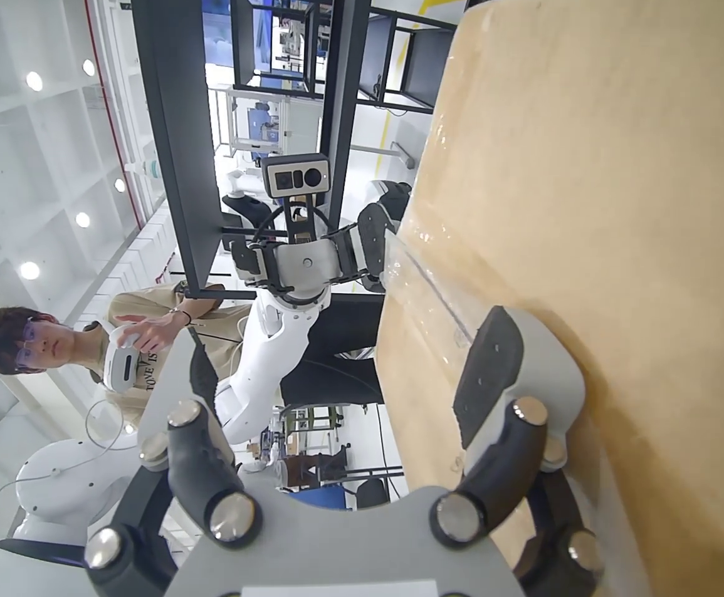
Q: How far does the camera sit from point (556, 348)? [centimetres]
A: 7.7 cm.
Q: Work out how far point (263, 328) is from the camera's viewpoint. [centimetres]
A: 42.9 cm.
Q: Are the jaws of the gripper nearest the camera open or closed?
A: The jaws are open, with a wide gap between them.
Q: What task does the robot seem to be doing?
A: The robot's other gripper seems to be handling a clear plastic bag or wrapper at the tan table.
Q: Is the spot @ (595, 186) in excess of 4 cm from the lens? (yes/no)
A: Yes.
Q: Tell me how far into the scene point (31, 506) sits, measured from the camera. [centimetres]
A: 35.3 cm.
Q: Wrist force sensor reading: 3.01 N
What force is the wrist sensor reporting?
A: 3.01 N
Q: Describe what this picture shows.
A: A sideways view from a robot gripper shows a tan tabletop with clear plastic on it, another white robot arm with a gripper, and a person in a tan T-shirt standing in a bright workshop.
